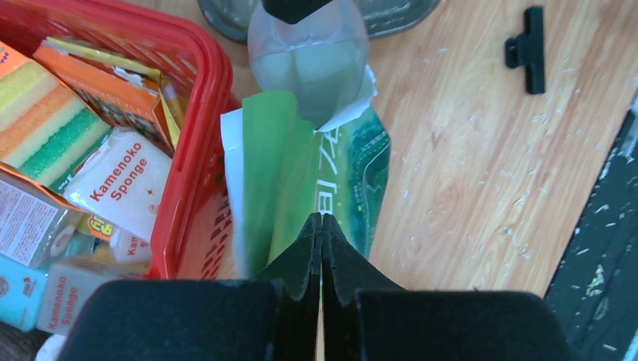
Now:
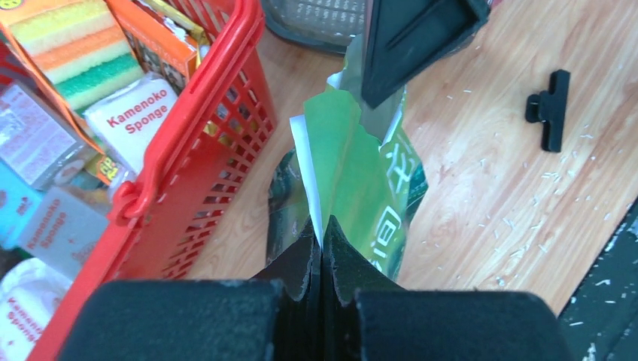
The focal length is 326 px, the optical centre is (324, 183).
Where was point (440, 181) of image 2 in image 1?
[434, 149]
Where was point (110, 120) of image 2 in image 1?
[93, 195]
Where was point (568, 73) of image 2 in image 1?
[541, 8]
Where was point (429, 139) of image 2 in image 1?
[414, 109]
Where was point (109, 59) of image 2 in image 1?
[66, 122]
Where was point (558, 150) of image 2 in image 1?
[543, 91]
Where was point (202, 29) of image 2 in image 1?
[158, 71]
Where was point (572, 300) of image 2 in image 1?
[576, 231]
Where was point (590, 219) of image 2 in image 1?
[582, 152]
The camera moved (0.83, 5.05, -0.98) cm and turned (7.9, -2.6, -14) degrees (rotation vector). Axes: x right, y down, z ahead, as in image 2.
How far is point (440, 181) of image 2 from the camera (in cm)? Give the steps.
Match in image 1: (434, 149)
Lens distortion: small
Without the rotation = (434, 149) rotated by (-7.9, 2.6, 14) degrees = (450, 223)
Shift in y = 223 − 181 = 42 px
Pixels from centre = 223 − 183 = 40 px
Depth = (focal length × move down − pixels from centre × move ahead) / shift = (326 × 5.05 − 40 × (-0.98)) / 42 = (1646.3 − (-39.2)) / 42 = 1685.5 / 42 = 40.1 cm
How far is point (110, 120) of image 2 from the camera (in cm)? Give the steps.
Match in image 1: (93, 195)
Lens distortion: small
Without the rotation = (93, 195) rotated by (-7.9, 2.6, 14) degrees = (112, 186)
Shift in y = 186 − 120 = 66 px
Pixels from centre = 186 − 183 = 3 px
Depth = (focal length × move down − pixels from centre × move ahead) / shift = (326 × 5.05 − 3 × (-0.98)) / 66 = (1646.3 − (-2.94)) / 66 = 1649.24 / 66 = 25.0 cm
